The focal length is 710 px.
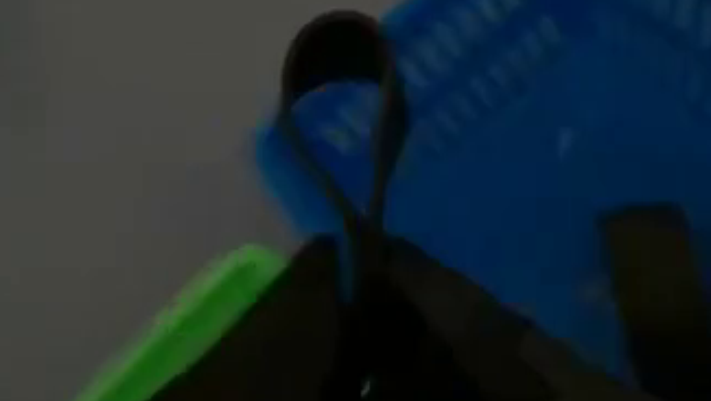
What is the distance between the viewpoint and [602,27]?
0.700 ft

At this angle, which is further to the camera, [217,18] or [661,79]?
[217,18]

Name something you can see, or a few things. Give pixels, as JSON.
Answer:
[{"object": "black rubber band", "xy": [342, 125]}]

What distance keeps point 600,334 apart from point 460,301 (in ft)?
0.41

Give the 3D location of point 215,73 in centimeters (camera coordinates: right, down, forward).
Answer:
(-5.9, -5.3, 29.0)

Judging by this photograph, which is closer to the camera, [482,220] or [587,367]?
[587,367]

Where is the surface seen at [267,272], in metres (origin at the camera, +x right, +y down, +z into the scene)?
(-0.022, 0.018, 0.180)

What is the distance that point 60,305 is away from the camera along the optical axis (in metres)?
0.27

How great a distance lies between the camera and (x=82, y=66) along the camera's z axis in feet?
1.07

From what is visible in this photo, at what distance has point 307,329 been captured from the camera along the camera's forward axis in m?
0.07

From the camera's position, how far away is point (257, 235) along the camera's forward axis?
251mm

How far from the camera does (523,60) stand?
226 millimetres

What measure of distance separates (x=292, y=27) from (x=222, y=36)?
0.113ft

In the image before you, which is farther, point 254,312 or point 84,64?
point 84,64

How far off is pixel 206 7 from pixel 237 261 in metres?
0.17

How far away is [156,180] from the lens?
0.917 ft

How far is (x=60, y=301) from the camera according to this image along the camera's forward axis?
27.5 centimetres

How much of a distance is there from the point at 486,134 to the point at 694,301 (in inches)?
3.13
